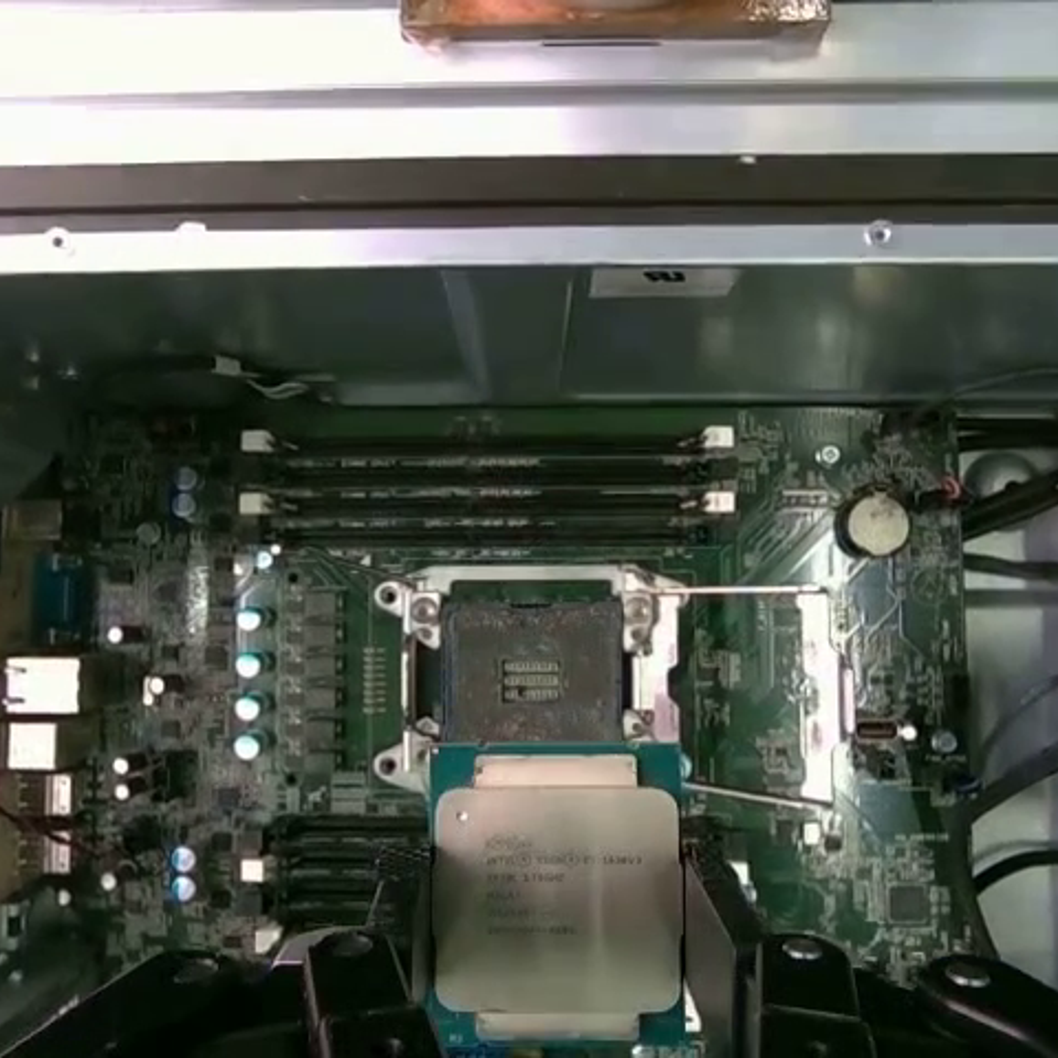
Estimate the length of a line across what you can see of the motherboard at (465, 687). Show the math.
Actual size ≈ 27.3 cm
Opposite edges: (130, 683), (963, 694)
Size in pixels = √((963 − 130)² + (694 − 683)²) = 833 px
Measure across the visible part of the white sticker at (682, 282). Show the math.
Actual size ≈ 3.0 cm
Opposite edges: (591, 282), (732, 282)
Size in pixels = 732 − 591 = 141 px
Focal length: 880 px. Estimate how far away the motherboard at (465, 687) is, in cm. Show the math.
Depth = focal length × actual size ÷ size in pixels = 880 × 27.3 ÷ 833 = 28.8 cm
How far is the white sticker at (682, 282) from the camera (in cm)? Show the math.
Depth = focal length × actual size ÷ size in pixels = 880 × 3.0 ÷ 141 = 18.7 cm
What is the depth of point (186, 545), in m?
0.29
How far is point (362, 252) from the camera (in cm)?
14.6
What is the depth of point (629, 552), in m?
0.29
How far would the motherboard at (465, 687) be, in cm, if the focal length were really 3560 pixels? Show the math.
Depth = focal length × actual size ÷ size in pixels = 3560 × 27.3 ÷ 833 = 116.7 cm
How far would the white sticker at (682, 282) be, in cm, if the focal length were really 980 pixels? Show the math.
Depth = focal length × actual size ÷ size in pixels = 980 × 3.0 ÷ 141 = 20.9 cm
